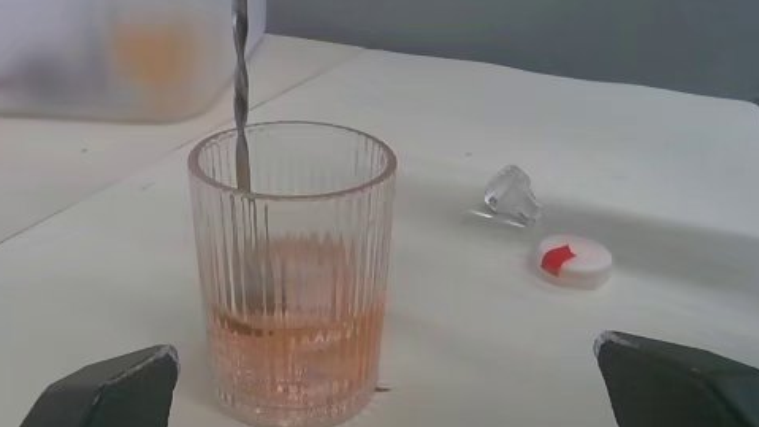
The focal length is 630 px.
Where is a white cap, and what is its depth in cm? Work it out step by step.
Location: (577, 262)
Edge pixels: (536, 254), (611, 269)
Size in pixels = √((611 − 536)² + (269 − 254)²) = 76 px
True size ≈ 3.8 cm
Distance from the camera = focal length × true size ÷ size in pixels = 630 × 3.8 ÷ 76 = 31.5 cm
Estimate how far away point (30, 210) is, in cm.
38.9
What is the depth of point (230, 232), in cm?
20.3
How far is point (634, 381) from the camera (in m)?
0.091
